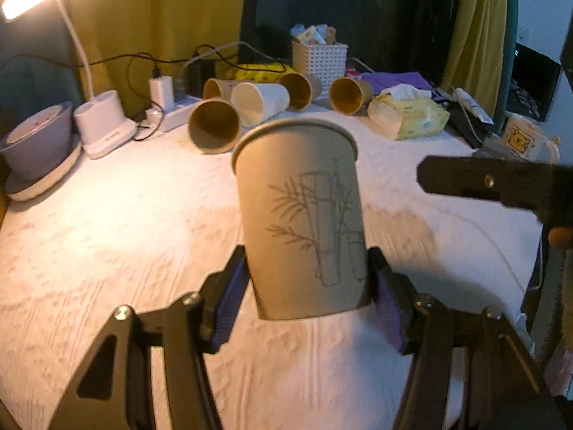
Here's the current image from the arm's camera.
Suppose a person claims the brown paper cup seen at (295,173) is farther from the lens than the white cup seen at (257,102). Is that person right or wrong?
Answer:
wrong
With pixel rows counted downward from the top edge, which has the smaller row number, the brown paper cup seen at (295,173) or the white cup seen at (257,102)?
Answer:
the white cup
